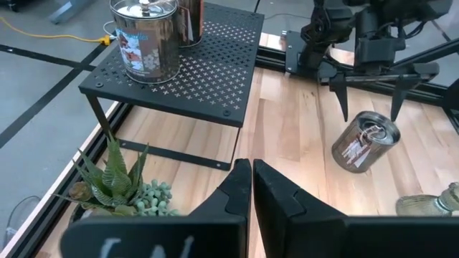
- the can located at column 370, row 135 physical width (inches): 2.7
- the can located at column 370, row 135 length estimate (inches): 4.5
